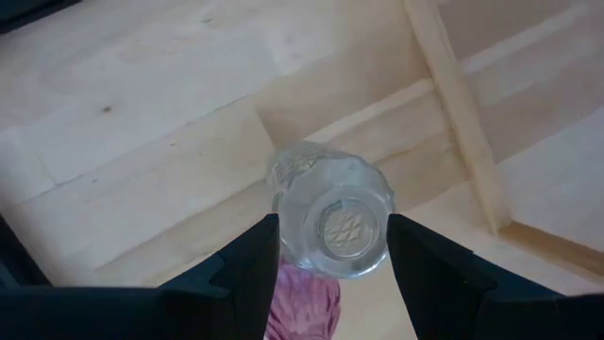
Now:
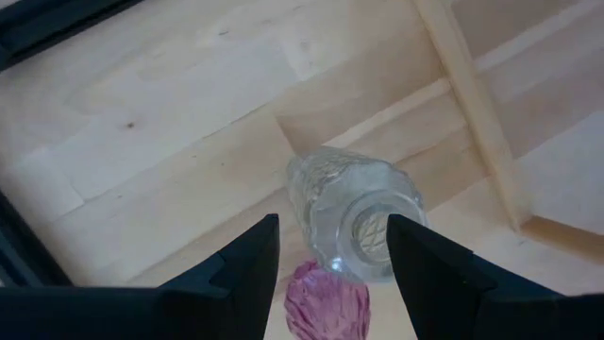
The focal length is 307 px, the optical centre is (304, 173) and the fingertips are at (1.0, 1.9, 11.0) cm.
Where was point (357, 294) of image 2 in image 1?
[327, 290]
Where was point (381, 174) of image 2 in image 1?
[353, 169]
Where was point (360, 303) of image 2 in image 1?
[330, 299]
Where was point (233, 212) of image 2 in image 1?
[210, 202]
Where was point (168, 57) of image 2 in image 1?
[149, 42]
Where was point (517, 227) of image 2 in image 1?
[495, 231]
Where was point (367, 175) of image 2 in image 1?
[338, 169]
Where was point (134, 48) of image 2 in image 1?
[114, 31]
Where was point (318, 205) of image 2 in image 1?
[287, 198]
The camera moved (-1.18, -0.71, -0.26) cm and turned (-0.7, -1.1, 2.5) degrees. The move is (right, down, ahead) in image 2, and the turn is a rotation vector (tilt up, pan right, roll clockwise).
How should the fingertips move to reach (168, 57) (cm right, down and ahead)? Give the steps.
In image 1: (149, 42)
Lens distortion: small
With the camera's turn undone = (149, 42) rotated by (0.7, 1.1, -2.5) degrees = (150, 46)
Parallax in x = 150 − 168 = -18 px
Pixels from centre = 150 − 304 = -154 px
Depth = (focal length × move right − pixels from centre × move ahead) ÷ parallax = (307 × (-1.18) − (-154) × (-0.26)) ÷ (-18) = (-362.26 − 40.04) ÷ (-18) = -402.3 ÷ (-18) = 22.4 cm
Right of the camera = (x − centre x) × depth ÷ focal length = (168 − 304) × 22.4 ÷ 307 = -9.9 cm
Down from the camera = (y − centre y) × depth ÷ focal length = (57 − 173) × 22.4 ÷ 307 = -8.5 cm
Offset = (right, down, depth) − fingertips = (-9.9, -8.5, 22.4) − (1.0, 1.9, 11.0) = (-10.9, -10.4, 11.4) cm
If I closed now, would that point be between the fingertips? no
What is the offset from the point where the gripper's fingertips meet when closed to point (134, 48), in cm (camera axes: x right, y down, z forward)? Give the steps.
In image 1: (114, 31)
Lens distortion: small
With the camera's turn undone = (114, 31) rotated by (0.7, 1.1, -2.5) degrees = (115, 36)
Parallax in x = 115 − 134 = -19 px
Pixels from centre = 115 − 304 = -189 px
Depth = (focal length × move right − pixels from centre × move ahead) ÷ parallax = (307 × (-1.18) − (-189) × (-0.26)) ÷ (-19) = (-362.26 − 49.14) ÷ (-19) = -411.4 ÷ (-19) = 21.7 cm
Right of the camera ≈ -12.2 cm
Down from the camera ≈ -8.9 cm
Offset = (right, down, depth) − fingertips = (-12.2, -8.9, 21.7) − (1.0, 1.9, 11.0) = (-13.2, -10.8, 10.7) cm
If I closed now, would that point be between the fingertips? no
